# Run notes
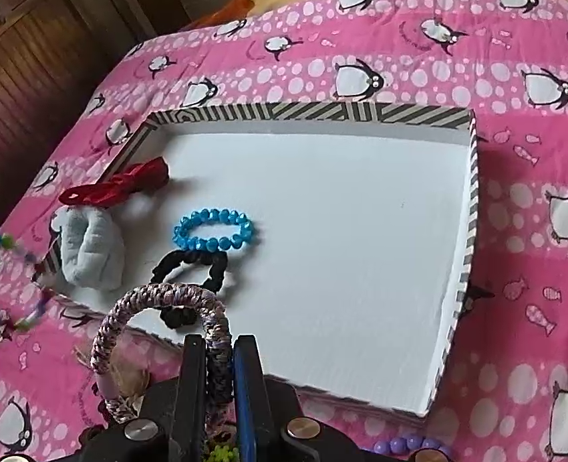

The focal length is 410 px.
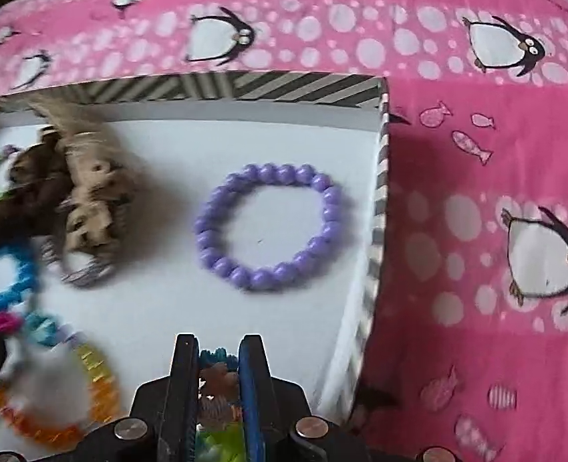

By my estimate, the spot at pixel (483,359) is fifteen centimetres from the camera.
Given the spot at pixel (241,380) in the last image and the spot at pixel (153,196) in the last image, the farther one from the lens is the spot at pixel (153,196) in the last image.
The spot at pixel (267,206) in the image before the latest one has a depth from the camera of thirty-three centimetres.
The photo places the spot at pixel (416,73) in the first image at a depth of thirty-seven centimetres.
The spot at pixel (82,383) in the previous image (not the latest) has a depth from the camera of twenty-eight centimetres.
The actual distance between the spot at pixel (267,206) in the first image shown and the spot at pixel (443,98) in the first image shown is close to nineteen centimetres.
